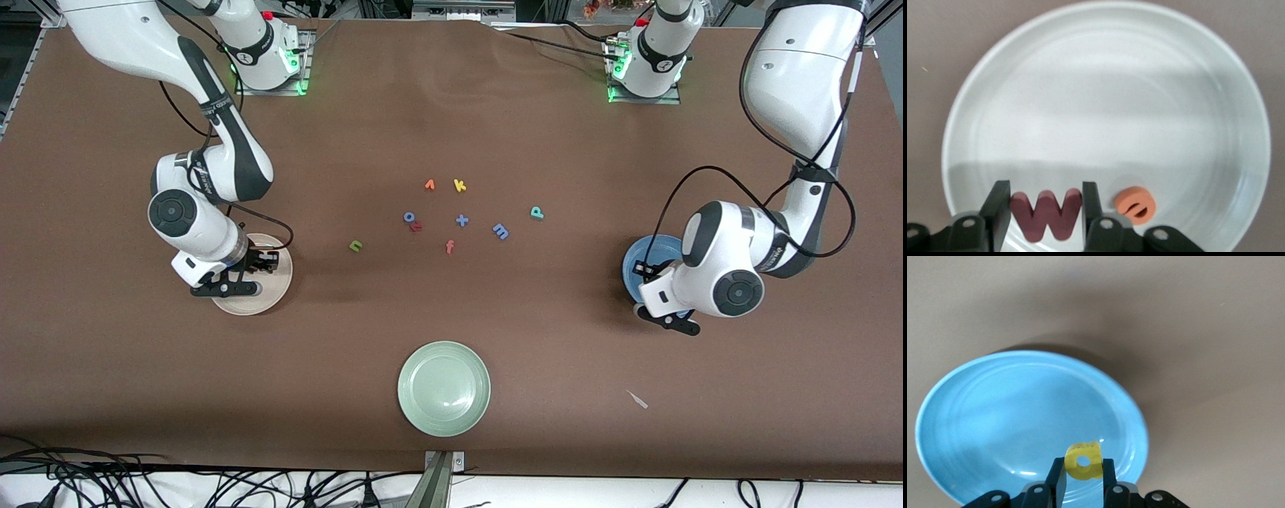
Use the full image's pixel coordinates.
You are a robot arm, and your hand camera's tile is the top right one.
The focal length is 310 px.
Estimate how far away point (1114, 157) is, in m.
0.205
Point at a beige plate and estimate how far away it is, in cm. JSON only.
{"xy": [1129, 95], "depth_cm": 19.7}
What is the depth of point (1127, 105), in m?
0.198
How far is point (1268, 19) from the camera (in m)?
0.200
